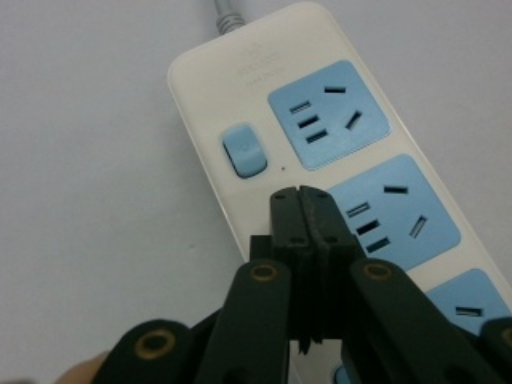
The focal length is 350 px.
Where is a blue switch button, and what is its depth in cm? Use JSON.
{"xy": [245, 154], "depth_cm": 12.0}
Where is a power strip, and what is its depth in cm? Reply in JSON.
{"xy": [292, 120], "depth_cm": 12.4}
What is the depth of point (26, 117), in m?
0.168
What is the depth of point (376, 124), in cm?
12.1
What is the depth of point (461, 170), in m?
0.146
